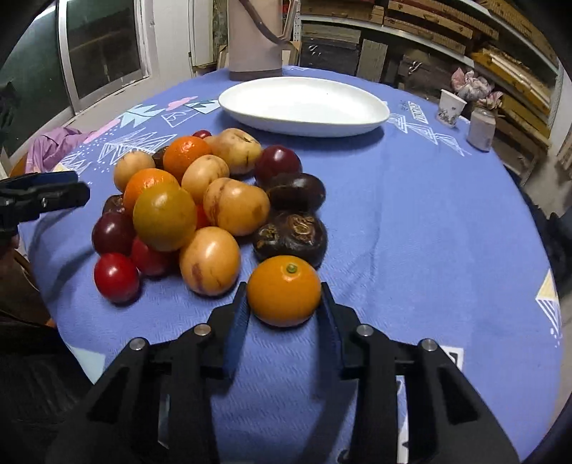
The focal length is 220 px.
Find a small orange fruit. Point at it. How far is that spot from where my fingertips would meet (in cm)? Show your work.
Where the fingertips would meet: at (284, 295), depth ≈ 12.9 cm
Small orange fruit: at (284, 294), depth ≈ 9.7 cm
Ahead = object depth − fingertip depth = 9.7 − 12.9 = -3.2 cm
Right of the fingertips ≈ 0.0 cm
Down from the fingertips ≈ -1.0 cm
Straight-line distance = √(ahead² + right² + down²) = √((-3.2)² + 0.0² + (-1.0)²) = 3.4 cm
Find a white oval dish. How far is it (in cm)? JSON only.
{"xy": [304, 105], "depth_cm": 31.7}
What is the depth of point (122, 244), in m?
0.121
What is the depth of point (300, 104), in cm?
32.1
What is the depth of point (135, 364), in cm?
5.3
